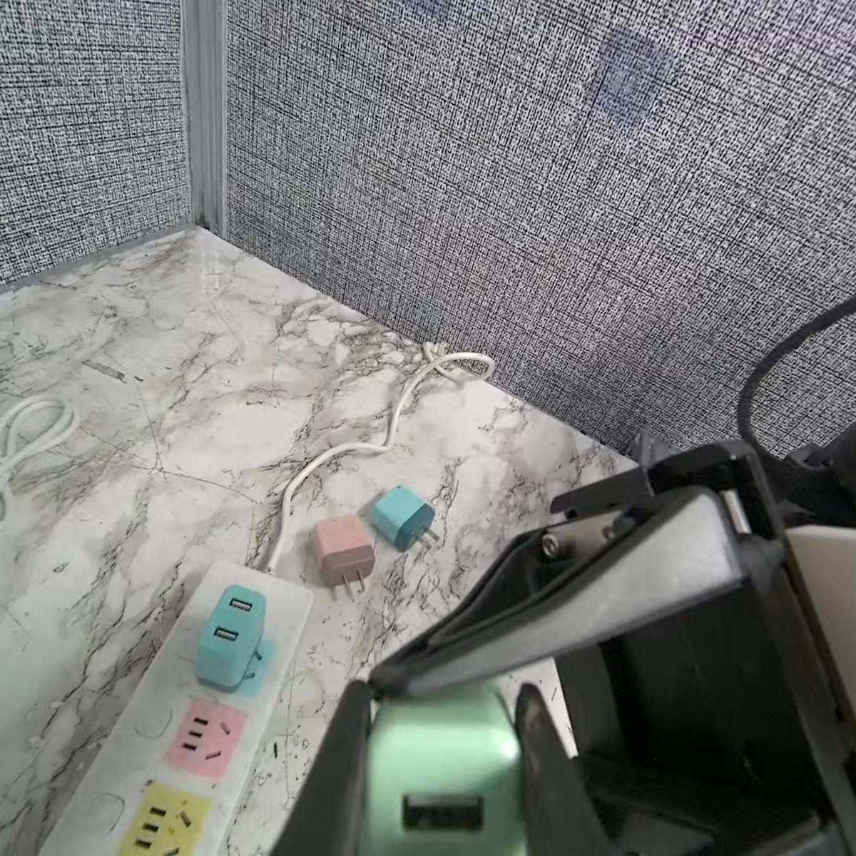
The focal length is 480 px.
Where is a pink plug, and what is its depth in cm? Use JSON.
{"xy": [344, 553], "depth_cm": 37.9}
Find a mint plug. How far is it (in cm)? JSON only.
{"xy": [442, 763], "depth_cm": 7.0}
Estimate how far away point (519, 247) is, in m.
0.607
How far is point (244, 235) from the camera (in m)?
0.739
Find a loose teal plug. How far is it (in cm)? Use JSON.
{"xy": [404, 518], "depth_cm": 42.0}
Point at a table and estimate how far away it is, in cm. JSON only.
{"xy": [103, 414], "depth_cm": 42.0}
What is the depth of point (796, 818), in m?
0.091
